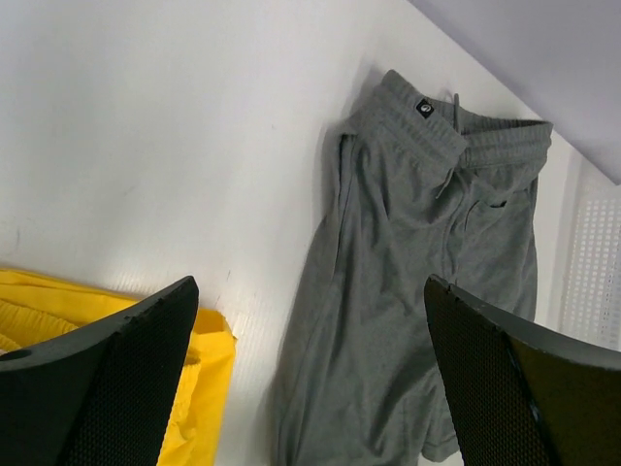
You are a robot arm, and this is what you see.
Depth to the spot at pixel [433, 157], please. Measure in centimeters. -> 47.2 cm
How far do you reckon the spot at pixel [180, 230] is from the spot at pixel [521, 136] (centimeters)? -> 46.6 cm
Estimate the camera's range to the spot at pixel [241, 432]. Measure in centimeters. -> 38.0 cm
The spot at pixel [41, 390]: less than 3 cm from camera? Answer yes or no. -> no
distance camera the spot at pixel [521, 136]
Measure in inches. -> 20.4 in
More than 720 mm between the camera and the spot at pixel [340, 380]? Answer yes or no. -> no
